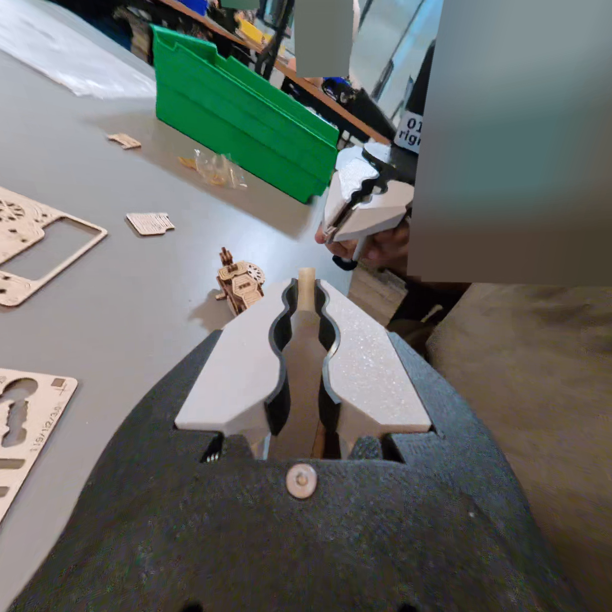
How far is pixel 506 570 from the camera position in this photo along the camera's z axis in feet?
0.131

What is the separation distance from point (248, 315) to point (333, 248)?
0.187 meters

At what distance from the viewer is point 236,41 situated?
2489 millimetres

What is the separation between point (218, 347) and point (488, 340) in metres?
0.206

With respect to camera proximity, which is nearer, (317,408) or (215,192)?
(317,408)

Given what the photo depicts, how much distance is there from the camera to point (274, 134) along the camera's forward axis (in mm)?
385

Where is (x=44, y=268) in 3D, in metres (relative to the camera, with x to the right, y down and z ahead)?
(-0.171, -0.025, 0.168)

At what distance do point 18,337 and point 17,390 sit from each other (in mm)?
32

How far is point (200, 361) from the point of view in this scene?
82mm

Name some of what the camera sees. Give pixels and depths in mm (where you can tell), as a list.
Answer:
- small wooden model assembly [240, 289]: 193 mm
- green bin [238, 112]: 373 mm
- grey table [132, 314]: 177 mm
- clear bag [215, 169]

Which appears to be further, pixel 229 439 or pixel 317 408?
pixel 317 408

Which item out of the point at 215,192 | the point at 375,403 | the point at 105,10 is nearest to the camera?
the point at 375,403

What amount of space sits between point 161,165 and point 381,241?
0.283 m

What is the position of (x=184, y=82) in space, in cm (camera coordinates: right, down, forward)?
(-16.9, -31.1, 35.7)

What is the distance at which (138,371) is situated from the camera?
0.156 meters

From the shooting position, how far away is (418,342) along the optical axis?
278 mm

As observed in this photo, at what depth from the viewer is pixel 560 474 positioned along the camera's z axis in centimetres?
12.1

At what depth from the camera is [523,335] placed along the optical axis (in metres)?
0.184
